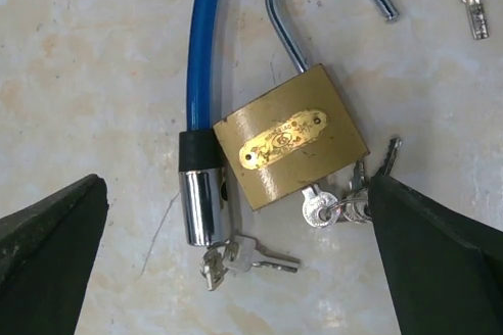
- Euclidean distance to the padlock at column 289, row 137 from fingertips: 0.072 meters
